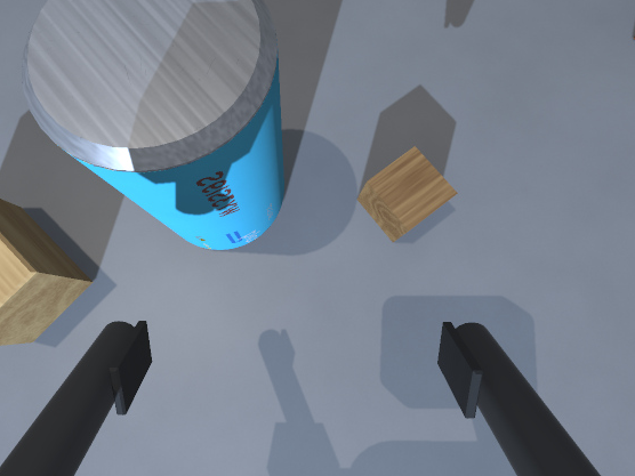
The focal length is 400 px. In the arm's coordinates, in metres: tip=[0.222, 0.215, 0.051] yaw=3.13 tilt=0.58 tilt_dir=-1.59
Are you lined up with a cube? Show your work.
Cube: at (404, 193)
Going straight down, the gripper lands at: (291, 329)
Error right in the image ≈ 0.052 m
Error up in the image ≈ 0.061 m
Image right, in the arm's axes = (cos(yaw), sin(yaw)) = (cos(3.13), sin(3.13)) = (-1.000, 0.012)
Image up, in the arm's axes = (-sin(yaw), cos(yaw)) = (-0.012, -1.000)
Move = error right × image right + error up × image up = 0.052 × (-1.000, 0.012) + 0.061 × (-0.012, -1.000) = (-0.053, -0.060) m
Goal = tip + move = (0.222, 0.215) + (-0.053, -0.060) = (0.169, 0.155) m
Length of the move = √((-0.053)² + (-0.060)²) = 0.080 m
Lined up (within 0.02 m)? 0.080 ≥ 0.02, so no
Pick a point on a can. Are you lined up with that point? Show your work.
Can: at (166, 89)
Going straight down, the gripper lands at: (291, 329)
Error right in the image ≈ -0.030 m
Error up in the image ≈ 0.059 m
Image right, in the arm's axes = (cos(yaw), sin(yaw)) = (cos(3.13), sin(3.13)) = (-1.000, 0.012)
Image up, in the arm's axes = (-sin(yaw), cos(yaw)) = (-0.012, -1.000)
Move = error right × image right + error up × image up = -0.030 × (-1.000, 0.012) + 0.059 × (-0.012, -1.000) = (0.029, -0.059) m
Goal = tip + move = (0.222, 0.215) + (0.029, -0.059) = (0.251, 0.156) m
Length of the move = √(0.029² + (-0.059)²) = 0.066 m
Lined up (within 0.02 m)? 0.066 ≥ 0.02, so no
